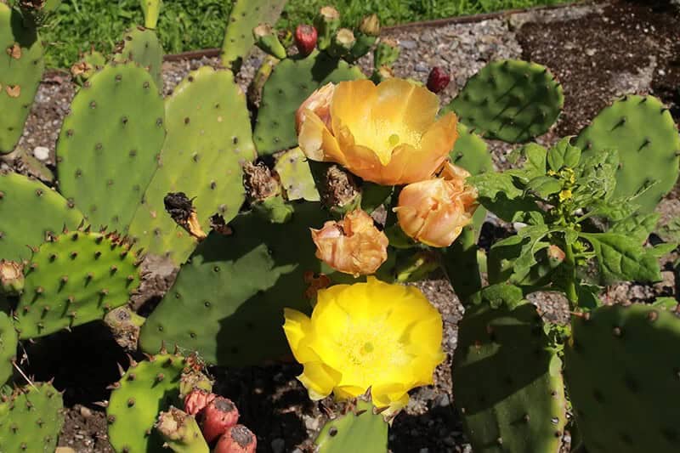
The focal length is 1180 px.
camera range to the red cactus fruit at 218,417: 54.3 centimeters
the yellow cactus flower at 366,342 distance from lens: 60.5 centimeters
closer one (point 193,142, the flower bud at 437,207): the flower bud at 437,207
the orange cactus flower at 376,129 z-depth: 58.8 centimeters
Euclidean distance the red cactus fruit at 218,417 to the orange cactus flower at 376,129: 16.2 centimeters
camera range to point 241,291: 65.0 centimeters
